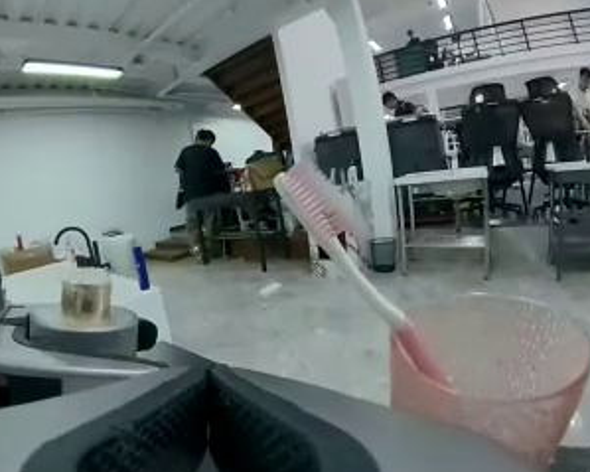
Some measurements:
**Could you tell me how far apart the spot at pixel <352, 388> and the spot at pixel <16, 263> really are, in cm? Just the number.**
369

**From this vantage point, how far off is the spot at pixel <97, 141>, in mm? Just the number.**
4043

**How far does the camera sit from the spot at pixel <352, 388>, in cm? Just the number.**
151

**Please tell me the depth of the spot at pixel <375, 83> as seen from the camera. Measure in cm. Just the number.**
283

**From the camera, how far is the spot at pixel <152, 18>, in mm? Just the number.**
2654

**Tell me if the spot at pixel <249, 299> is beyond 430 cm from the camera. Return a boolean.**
False

